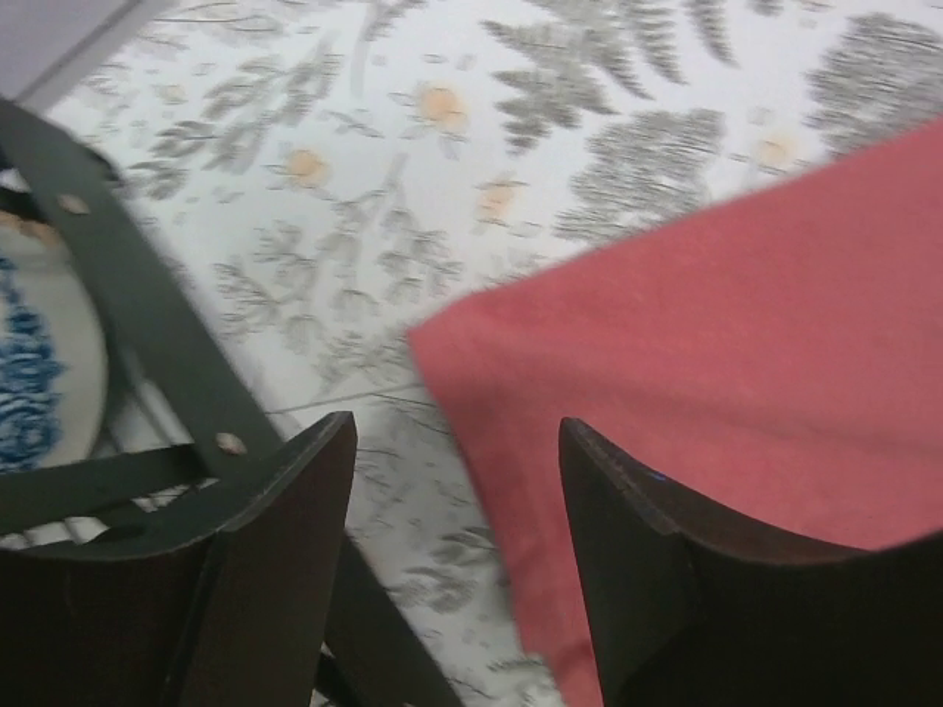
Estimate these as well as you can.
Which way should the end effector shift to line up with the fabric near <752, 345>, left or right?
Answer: right
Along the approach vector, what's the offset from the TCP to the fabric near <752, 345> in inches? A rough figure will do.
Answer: 2
